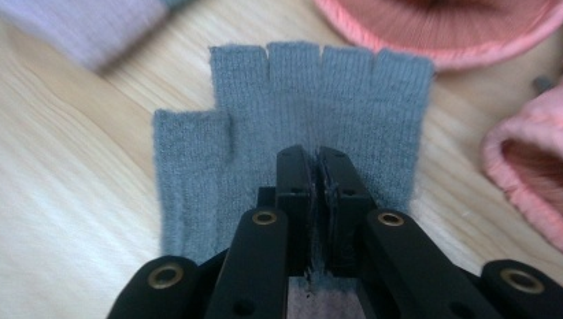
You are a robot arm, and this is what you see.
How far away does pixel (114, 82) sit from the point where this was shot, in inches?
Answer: 5.9 in.
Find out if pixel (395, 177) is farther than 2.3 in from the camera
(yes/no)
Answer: Yes.
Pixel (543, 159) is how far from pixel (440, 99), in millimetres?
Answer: 51 mm.
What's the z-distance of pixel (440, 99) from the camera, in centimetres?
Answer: 14.4 cm.
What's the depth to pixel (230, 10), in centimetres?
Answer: 16.5 cm.
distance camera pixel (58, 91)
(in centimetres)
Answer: 14.7 cm.
